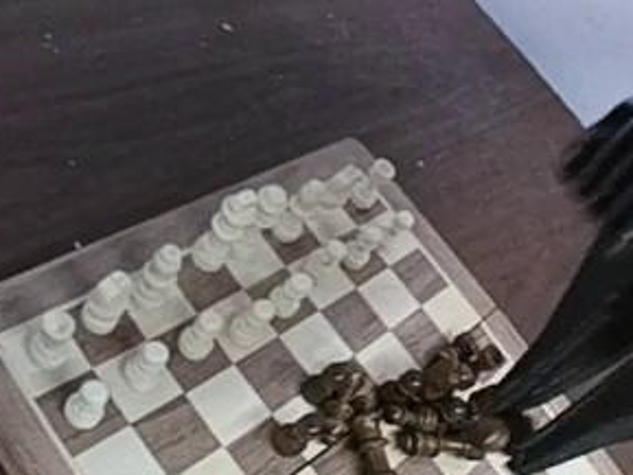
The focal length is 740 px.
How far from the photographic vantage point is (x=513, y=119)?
0.632 metres

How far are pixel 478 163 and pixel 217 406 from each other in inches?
12.88

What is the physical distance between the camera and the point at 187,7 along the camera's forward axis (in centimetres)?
50.9

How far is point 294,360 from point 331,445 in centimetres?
4.6

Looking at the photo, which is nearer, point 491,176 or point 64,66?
point 64,66

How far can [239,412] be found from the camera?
332 millimetres

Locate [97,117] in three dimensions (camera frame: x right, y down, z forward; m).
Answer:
(-0.129, -0.070, 0.417)

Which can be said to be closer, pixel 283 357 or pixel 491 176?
pixel 283 357

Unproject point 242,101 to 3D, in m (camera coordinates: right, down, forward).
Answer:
(-0.049, -0.090, 0.483)

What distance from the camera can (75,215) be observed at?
0.375m

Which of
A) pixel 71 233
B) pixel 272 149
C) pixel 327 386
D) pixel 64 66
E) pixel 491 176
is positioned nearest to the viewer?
pixel 327 386

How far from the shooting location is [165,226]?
0.370 m

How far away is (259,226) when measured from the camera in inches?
14.22

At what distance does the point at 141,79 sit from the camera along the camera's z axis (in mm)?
450

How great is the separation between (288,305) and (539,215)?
284 millimetres

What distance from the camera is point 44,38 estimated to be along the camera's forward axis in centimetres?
43.1

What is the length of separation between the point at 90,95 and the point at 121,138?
36mm

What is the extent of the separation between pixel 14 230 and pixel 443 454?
24.9cm

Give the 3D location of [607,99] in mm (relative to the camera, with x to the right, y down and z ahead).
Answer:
(307, -141, 727)

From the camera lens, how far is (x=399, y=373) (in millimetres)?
387

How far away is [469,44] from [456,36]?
0.015 meters

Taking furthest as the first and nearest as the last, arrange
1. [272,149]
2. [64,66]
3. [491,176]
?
[491,176]
[272,149]
[64,66]

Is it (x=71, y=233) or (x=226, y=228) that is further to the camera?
(x=71, y=233)
